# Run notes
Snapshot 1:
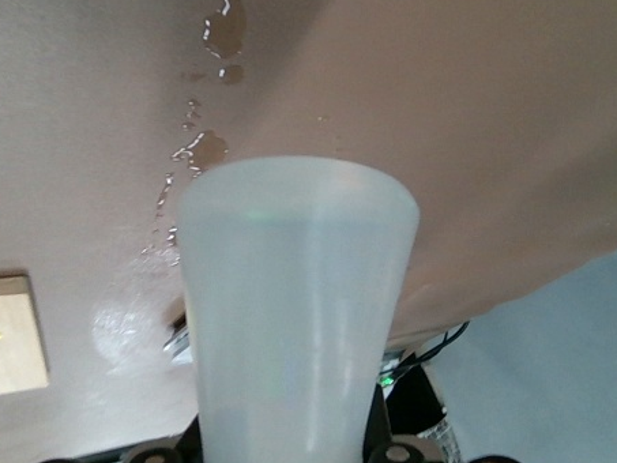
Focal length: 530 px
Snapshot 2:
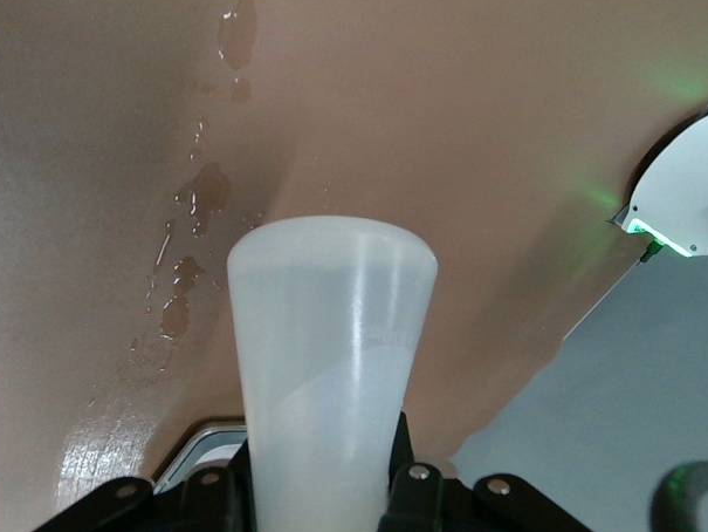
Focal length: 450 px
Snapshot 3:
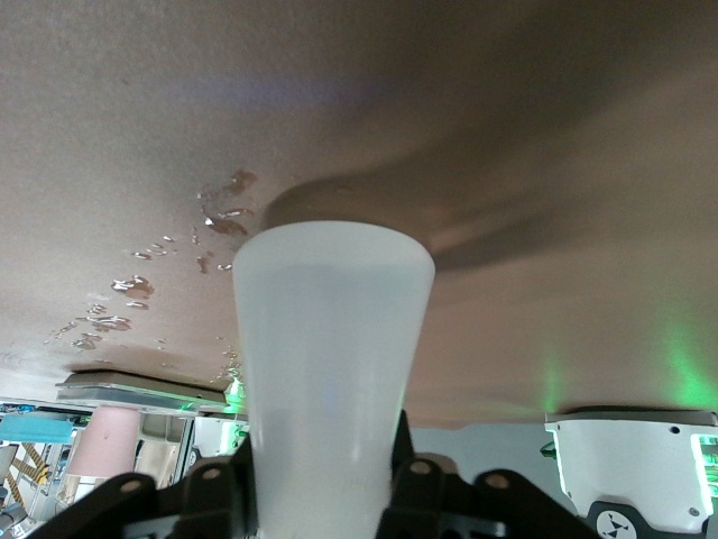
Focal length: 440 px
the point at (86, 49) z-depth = 8.8 centimeters
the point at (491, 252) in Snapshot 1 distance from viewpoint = 70.2 centimeters
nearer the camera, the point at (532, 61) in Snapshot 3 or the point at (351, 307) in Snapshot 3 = The point at (532, 61) in Snapshot 3
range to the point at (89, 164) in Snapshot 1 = 31.8 centimeters
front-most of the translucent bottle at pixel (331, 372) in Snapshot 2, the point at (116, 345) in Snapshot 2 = The translucent bottle at pixel (331, 372) in Snapshot 2
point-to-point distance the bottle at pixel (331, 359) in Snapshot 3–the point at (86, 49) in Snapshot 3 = 9.0 centimeters
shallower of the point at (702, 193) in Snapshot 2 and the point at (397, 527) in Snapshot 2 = The point at (397, 527) in Snapshot 2
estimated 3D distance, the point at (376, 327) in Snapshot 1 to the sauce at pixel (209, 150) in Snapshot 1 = 22.8 centimeters
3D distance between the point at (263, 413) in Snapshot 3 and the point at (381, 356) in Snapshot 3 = 3.7 centimeters
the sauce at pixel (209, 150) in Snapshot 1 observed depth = 33.1 centimeters
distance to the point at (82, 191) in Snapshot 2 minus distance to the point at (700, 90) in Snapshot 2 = -20.8 centimeters
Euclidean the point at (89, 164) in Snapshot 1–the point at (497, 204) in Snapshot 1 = 39.8 centimeters
